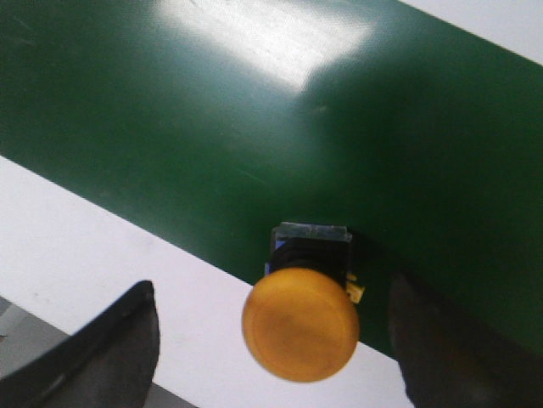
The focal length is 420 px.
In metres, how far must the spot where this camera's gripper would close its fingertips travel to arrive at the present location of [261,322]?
0.02

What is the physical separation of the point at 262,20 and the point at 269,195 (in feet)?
0.26

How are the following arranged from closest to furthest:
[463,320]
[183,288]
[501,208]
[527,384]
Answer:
[527,384] → [463,320] → [501,208] → [183,288]

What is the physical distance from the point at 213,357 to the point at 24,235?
6.65 inches

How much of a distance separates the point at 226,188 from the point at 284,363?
0.10 metres

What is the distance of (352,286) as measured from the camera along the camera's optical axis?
0.19 metres

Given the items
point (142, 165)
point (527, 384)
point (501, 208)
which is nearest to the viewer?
point (527, 384)

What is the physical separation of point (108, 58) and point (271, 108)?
0.08 m

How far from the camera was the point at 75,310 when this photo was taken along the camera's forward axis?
0.32 m

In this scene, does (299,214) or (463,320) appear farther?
(299,214)

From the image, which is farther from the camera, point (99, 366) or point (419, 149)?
point (419, 149)

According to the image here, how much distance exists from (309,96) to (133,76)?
0.09 meters

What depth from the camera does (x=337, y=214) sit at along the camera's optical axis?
0.655 feet

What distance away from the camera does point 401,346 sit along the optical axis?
107mm

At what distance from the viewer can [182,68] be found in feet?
0.65

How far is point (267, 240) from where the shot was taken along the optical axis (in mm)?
209

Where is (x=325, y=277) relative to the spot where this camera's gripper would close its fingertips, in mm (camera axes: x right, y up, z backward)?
(15, 5, -18)

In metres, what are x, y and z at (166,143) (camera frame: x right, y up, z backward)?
(-0.051, 0.025, -0.207)

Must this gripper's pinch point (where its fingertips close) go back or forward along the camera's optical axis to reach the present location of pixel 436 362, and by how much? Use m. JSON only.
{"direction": "back", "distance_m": 0.029}

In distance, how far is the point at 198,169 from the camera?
0.680 ft

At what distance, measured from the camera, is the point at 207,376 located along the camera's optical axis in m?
0.32

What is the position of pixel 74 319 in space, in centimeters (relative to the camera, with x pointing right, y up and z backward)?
(-15.0, -9.6, -32.4)

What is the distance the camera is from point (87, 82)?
20.8cm

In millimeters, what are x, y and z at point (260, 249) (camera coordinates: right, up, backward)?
(-5, -28, -211)

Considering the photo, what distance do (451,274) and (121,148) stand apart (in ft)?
0.56

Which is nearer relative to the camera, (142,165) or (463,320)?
(463,320)

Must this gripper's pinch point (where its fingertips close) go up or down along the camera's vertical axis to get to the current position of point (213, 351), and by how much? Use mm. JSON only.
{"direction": "down", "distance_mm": 84}
